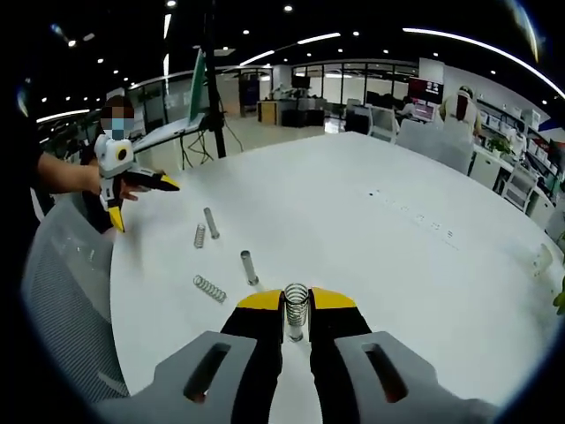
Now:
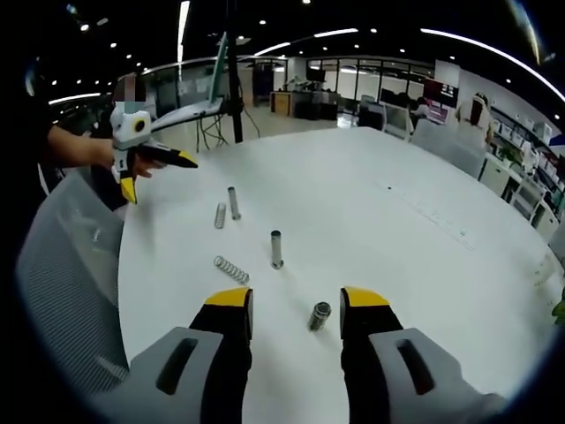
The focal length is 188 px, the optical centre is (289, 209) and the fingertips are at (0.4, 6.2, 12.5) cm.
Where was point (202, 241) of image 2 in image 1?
[184, 261]
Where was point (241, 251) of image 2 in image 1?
[219, 269]
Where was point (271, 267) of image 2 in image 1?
[247, 284]
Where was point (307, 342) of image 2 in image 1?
[289, 350]
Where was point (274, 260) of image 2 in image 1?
[249, 277]
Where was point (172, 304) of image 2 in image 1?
[160, 321]
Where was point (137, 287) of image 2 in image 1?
[129, 305]
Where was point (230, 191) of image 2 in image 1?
[206, 211]
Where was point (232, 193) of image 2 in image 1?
[208, 213]
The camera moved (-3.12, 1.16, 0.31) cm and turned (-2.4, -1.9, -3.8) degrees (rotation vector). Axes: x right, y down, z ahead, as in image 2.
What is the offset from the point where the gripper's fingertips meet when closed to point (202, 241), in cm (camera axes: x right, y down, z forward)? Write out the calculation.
In image 1: (184, 261)
Lens distortion: too large to triangulate
Estimated depth ~ 26.9 cm
Right of the camera ~ -13.7 cm
Down from the camera ~ 5.1 cm
From the fingertips = (right, down, depth) - fingertips = (-13.7, 5.1, 26.9) - (0.4, 6.2, 12.5) = (-14.1, -1.1, 14.4) cm
Between the fingers? no
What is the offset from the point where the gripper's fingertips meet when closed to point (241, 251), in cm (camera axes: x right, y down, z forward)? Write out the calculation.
In image 1: (219, 269)
Lens distortion: too large to triangulate
Estimated depth ~ 26.0 cm
Right of the camera ~ -7.0 cm
Down from the camera ~ 6.1 cm
From the fingertips = (right, down, depth) - fingertips = (-7.0, 6.1, 26.0) - (0.4, 6.2, 12.5) = (-7.4, -0.1, 13.5) cm
Between the fingers? no
